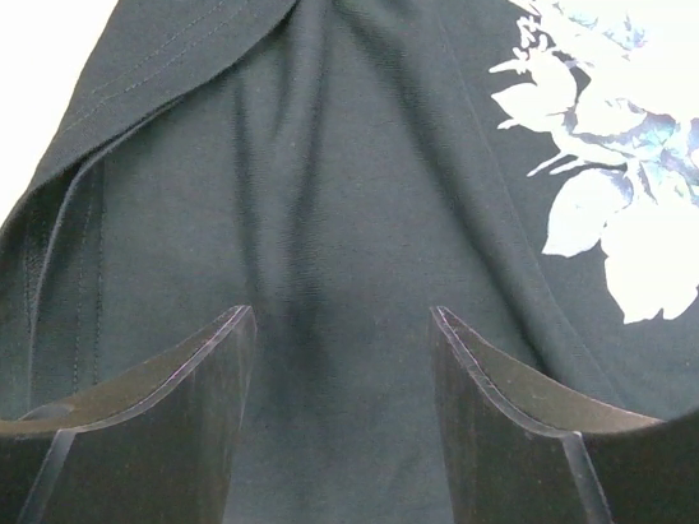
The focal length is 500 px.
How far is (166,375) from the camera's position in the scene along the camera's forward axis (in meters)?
0.095

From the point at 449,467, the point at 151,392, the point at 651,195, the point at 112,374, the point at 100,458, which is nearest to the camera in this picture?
the point at 100,458

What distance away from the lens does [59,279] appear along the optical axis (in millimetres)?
184

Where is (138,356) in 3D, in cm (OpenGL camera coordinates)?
(-8.0, -3.6, -19.1)

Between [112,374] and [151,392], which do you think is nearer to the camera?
[151,392]

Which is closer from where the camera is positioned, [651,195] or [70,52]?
[70,52]

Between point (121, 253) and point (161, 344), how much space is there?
38 mm

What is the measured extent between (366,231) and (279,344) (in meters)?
0.056

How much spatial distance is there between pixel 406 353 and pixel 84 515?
0.149 meters

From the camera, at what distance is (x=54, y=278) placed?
7.20 inches

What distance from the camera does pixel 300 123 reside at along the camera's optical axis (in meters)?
0.199

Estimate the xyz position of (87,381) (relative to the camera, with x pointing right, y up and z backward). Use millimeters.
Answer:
(-97, -45, -187)

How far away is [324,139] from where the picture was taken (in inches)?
7.87

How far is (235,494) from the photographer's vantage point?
193 mm

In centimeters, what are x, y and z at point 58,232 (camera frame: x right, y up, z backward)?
(-10.4, 1.1, -18.0)

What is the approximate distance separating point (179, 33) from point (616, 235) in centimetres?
19.8

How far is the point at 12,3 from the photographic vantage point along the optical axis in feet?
0.622

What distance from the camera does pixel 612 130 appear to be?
0.212 m

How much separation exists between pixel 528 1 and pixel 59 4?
7.47 inches

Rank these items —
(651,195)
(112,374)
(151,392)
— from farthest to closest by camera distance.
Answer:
(651,195)
(112,374)
(151,392)

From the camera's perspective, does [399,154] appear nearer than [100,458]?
No

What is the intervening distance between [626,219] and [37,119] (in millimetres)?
242

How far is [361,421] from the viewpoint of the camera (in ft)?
0.652
